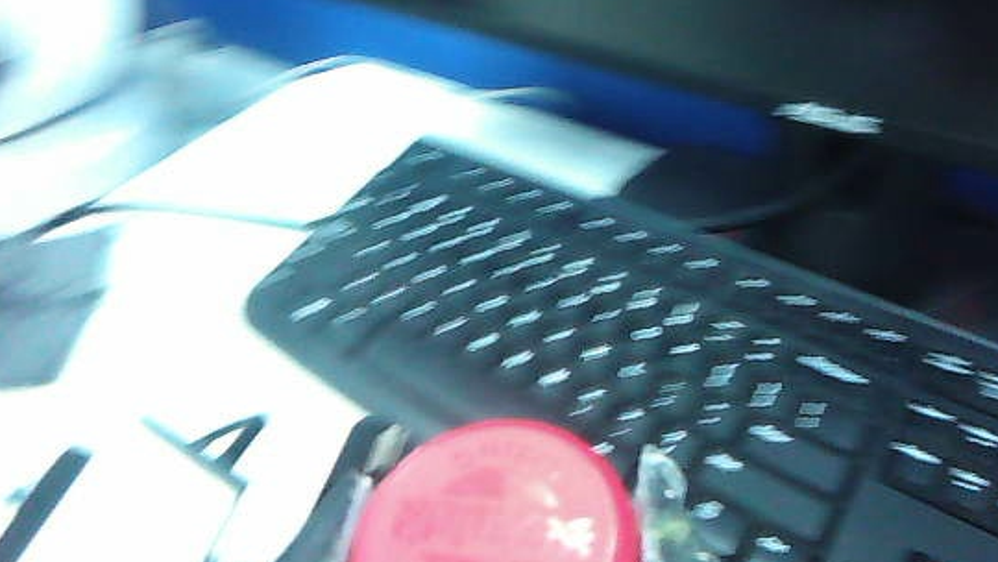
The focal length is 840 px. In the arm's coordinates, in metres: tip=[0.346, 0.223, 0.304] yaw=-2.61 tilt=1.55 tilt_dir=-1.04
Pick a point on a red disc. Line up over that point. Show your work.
Red disc: at (494, 516)
Where the gripper would land: (505, 485)
Offset right in the image: about 0.000 m
Offset up in the image: about -0.007 m
Image right, in the arm's axes = (cos(yaw), sin(yaw)) = (cos(-2.61), sin(-2.61)) = (-0.862, -0.507)
Image up, in the arm's axes = (-sin(yaw), cos(yaw)) = (0.507, -0.862)
Move = offset right * image right + offset up * image up = 0.000 * (-0.862, -0.507) + (-0.007) * (0.507, -0.862) = (-0.004, 0.006) m
Target = tip + move = (0.346, 0.223) + (-0.004, 0.006) = (0.342, 0.229) m
Distance to move = sqrt((-0.004)^2 + 0.006^2) = 0.007 m
Already lined up (within 0.02 m)? 0.007 < 0.02, so yes
